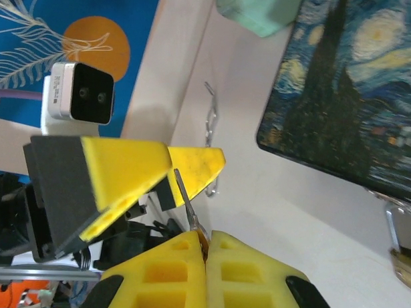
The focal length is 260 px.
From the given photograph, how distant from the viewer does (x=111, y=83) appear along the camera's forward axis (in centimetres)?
21.7

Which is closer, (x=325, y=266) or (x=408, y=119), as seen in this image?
(x=408, y=119)

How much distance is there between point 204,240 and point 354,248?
20.0cm

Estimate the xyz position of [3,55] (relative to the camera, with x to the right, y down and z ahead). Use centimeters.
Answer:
(-45.5, -22.2, 57.4)

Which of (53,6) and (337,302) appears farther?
(53,6)

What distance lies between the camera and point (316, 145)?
0.593ft

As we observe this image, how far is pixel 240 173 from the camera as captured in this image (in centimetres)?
40.2

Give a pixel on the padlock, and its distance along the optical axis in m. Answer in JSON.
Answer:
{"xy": [404, 263], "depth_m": 0.173}

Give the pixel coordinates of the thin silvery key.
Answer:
[187,198]

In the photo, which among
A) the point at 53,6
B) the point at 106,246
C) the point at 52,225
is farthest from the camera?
the point at 53,6

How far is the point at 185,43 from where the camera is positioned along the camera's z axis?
0.732 meters

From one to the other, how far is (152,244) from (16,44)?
0.543 meters

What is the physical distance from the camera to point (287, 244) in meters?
0.292

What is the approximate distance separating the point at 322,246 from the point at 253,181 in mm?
134

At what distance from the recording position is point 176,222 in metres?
0.568

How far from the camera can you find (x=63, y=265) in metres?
0.679

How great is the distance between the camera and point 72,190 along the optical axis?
0.117 meters

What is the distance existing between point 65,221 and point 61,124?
0.098 m

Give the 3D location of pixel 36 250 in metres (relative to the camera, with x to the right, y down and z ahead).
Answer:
(-0.087, 0.050, 0.132)
